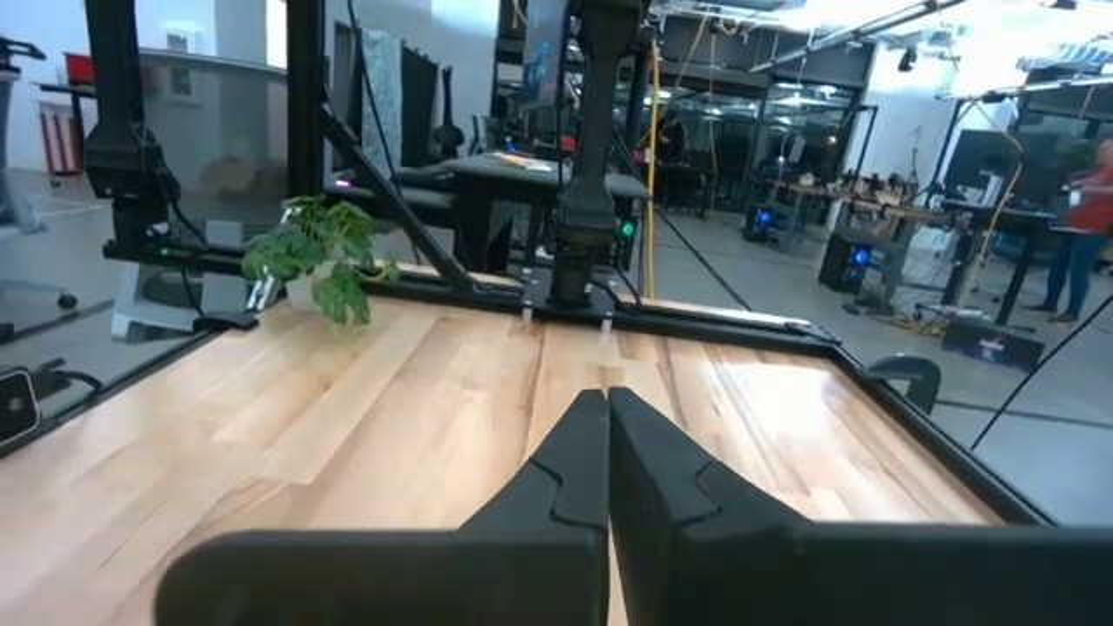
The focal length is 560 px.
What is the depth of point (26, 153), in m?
4.658
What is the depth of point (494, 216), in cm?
127.5
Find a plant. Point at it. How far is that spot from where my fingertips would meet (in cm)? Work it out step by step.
Where the fingertips would meet: at (606, 412), depth ≈ 10.9 cm
Plant: at (315, 246), depth ≈ 62.4 cm
Forward = object depth - fingertip depth = 62.4 - 10.9 = 51.5 cm
Right of the fingertips ≈ -27.3 cm
Down from the fingertips ≈ -9.7 cm
Total distance = √(forward² + right² + down²) = √(51.5² + (-27.3)² + (-9.7)²) = 59.1 cm
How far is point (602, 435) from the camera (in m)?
0.082
